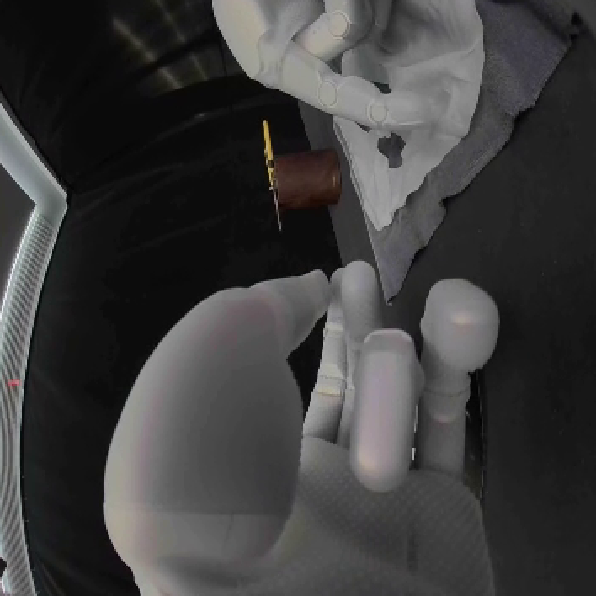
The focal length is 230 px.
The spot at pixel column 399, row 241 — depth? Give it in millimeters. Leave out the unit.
205
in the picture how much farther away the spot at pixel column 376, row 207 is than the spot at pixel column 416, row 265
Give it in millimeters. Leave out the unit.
47
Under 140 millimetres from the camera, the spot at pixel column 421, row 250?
no
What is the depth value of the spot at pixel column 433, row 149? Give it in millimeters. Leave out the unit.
138
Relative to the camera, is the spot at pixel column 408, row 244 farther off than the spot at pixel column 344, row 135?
no
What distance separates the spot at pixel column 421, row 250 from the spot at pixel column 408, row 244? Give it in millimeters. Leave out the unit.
13
